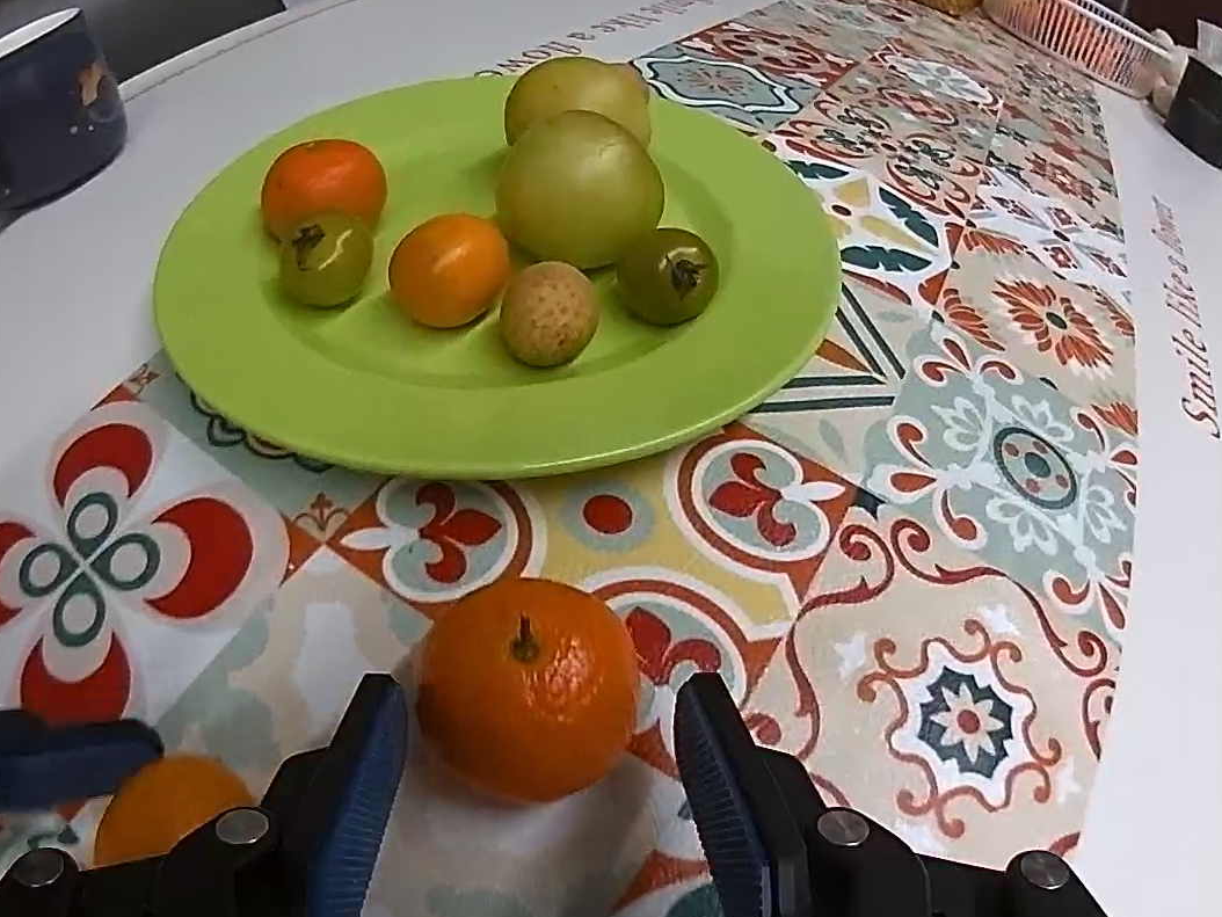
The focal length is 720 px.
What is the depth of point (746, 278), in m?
0.201
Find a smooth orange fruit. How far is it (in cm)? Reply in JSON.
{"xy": [172, 809], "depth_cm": 10.1}
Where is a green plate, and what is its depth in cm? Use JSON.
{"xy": [415, 421], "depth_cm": 16.4}
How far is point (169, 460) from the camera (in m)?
0.179
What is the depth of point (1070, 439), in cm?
18.8
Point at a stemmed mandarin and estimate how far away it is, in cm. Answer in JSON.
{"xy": [528, 688], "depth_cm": 11.1}
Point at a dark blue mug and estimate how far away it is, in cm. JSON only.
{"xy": [38, 114], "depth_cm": 23.8}
